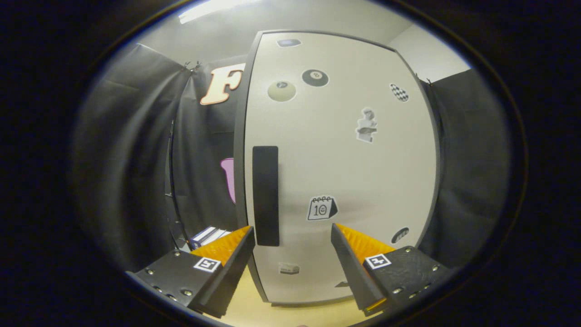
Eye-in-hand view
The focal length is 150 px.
Prompt: delta depth pixel (216, 106) vs pixel (215, 257)? Answer in a sentence.
Response: The depth of pixel (216, 106) minus the depth of pixel (215, 257) comes out to 54.9 cm.

Prompt: I want to know how far pixel (196, 140) is from the camera. Tell me briefly.
Response: From the lens, pixel (196, 140) is about 63.7 cm away.

Prompt: I'm wondering how far pixel (207, 109) is from pixel (216, 106). Answer in a sentence.
Response: The direct distance between pixel (216, 106) and pixel (207, 109) works out to 5.9 cm.

Prompt: How far is pixel (227, 179) from me, looking through this camera? Tell me briefly.
Response: The distance between the lens and pixel (227, 179) is 63.8 cm.

